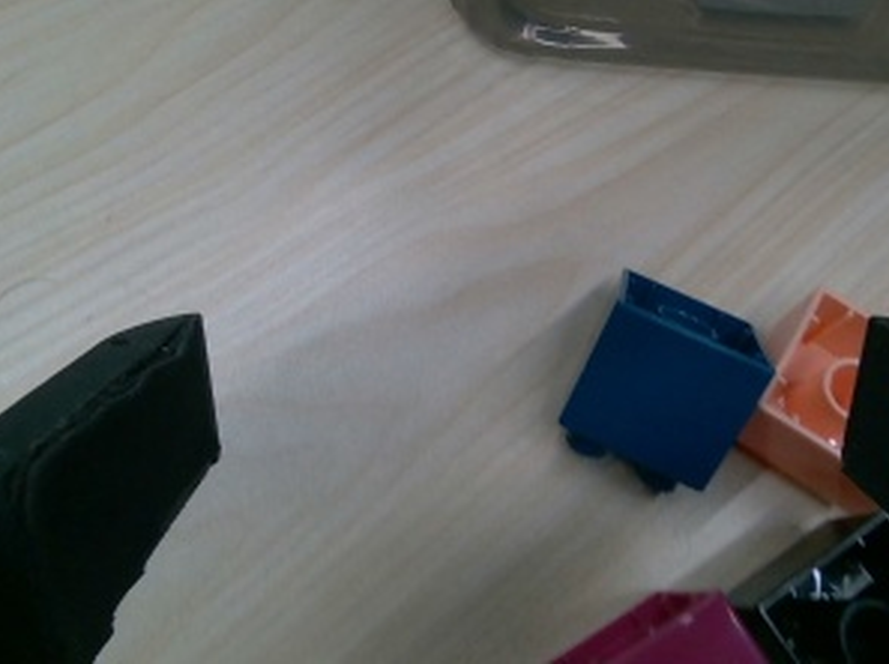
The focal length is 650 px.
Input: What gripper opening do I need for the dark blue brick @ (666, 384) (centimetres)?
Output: ~3 cm
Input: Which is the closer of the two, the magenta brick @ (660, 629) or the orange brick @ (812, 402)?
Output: the magenta brick
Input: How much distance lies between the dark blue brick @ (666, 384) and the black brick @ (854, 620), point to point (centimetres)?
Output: ~5 cm
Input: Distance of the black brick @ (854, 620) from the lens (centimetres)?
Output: ~11 cm
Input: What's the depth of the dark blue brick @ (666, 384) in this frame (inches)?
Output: ~5 in
